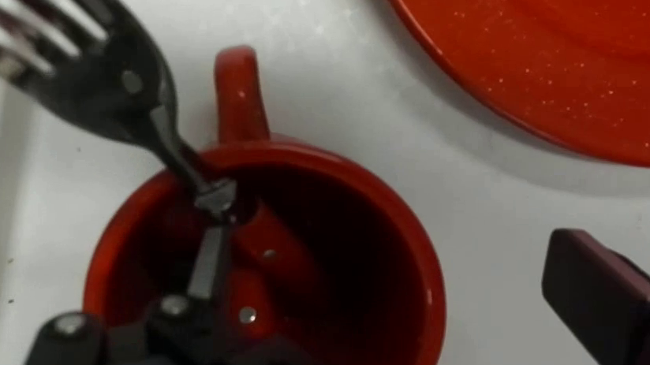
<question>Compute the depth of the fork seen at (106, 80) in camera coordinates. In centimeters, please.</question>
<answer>12.4 cm</answer>
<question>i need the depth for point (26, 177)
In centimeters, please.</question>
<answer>21.3 cm</answer>
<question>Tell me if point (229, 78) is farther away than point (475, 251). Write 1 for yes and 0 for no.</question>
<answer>0</answer>
